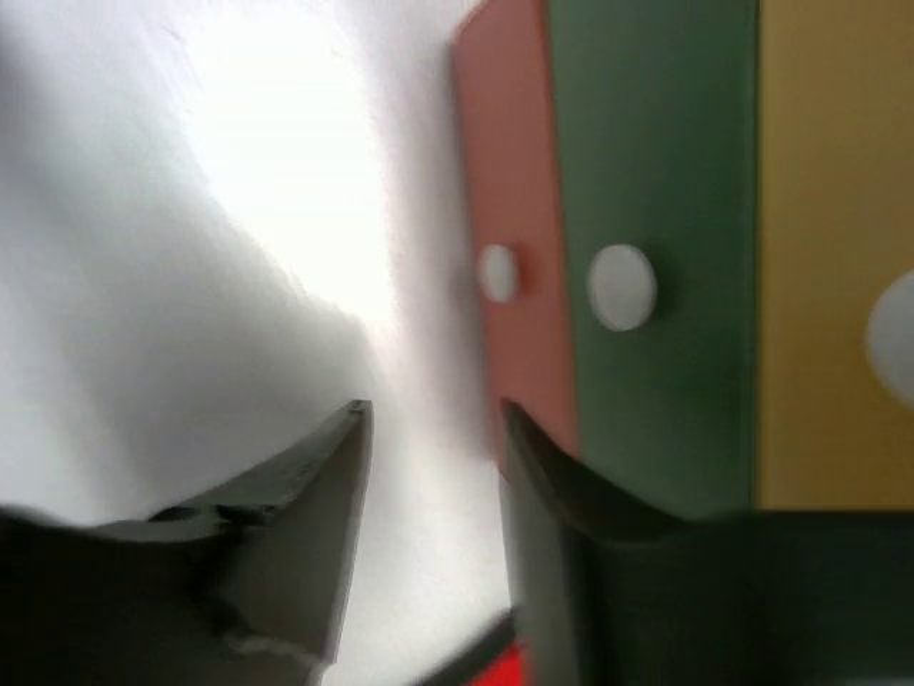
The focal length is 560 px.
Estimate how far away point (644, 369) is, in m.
0.144
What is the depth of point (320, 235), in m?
0.219
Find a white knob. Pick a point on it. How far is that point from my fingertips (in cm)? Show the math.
Where the fingertips would meet: pixel (433, 414), depth ≈ 14.9 cm
White knob: pixel (620, 277), depth ≈ 13.9 cm
Forward = object depth − fingertip depth = 13.9 − 14.9 = -1.0 cm
Right of the fingertips ≈ 4.7 cm
Down from the fingertips ≈ -3.5 cm
Distance = √(forward² + right² + down²) = √((-1.0)² + 4.7² + (-3.5)²) = 5.9 cm
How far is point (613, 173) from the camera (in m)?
0.142
